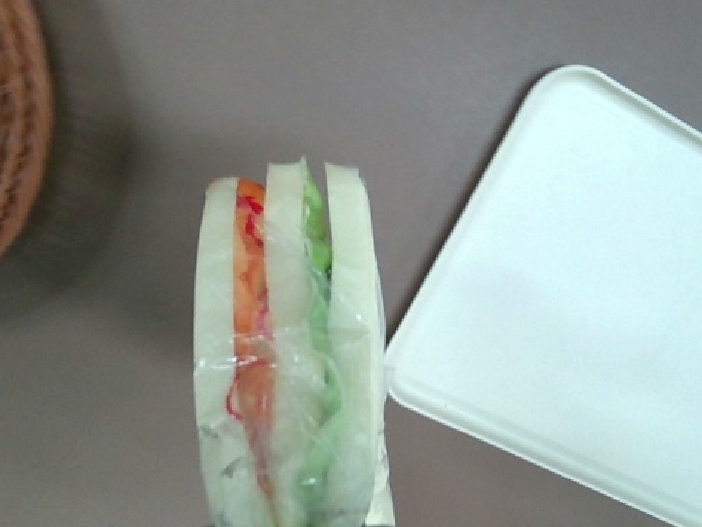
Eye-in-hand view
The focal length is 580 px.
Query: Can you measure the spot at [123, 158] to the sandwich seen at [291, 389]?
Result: The estimated distance from the sandwich seen at [291, 389] to the spot at [123, 158] is 0.323 m.
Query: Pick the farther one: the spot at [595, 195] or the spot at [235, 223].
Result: Of the spot at [595, 195] and the spot at [235, 223], the one sitting further away is the spot at [595, 195].
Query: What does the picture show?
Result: A sandwich in clear wrapping is seen from above a gray surface, between a white tray and the edge of a brown woven basket.
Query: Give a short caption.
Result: Wrapped sandwich beside a white tray
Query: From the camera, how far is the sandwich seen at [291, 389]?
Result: The sandwich seen at [291, 389] has a depth from the camera of 0.115 m.
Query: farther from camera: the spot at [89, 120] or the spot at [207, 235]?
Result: Comparing the spot at [207, 235] and the spot at [89, 120], the more distant object is the spot at [89, 120].
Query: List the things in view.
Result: A wrapped sandwich, a white tray and part of a woven basket on a gray surface.
